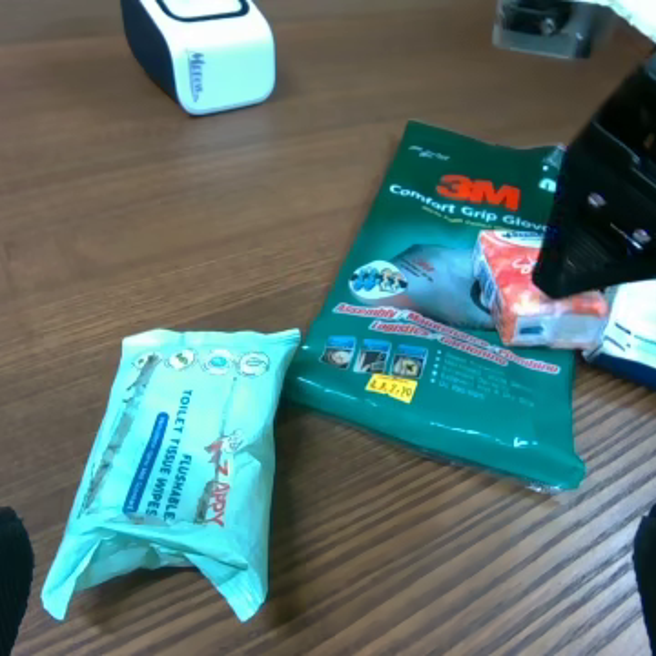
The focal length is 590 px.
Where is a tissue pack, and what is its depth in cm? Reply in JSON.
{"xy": [538, 299], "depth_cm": 29.0}
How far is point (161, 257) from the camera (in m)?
0.340
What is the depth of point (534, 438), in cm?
25.8
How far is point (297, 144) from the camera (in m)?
0.451
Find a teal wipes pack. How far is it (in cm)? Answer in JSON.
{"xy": [181, 463], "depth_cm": 21.3}
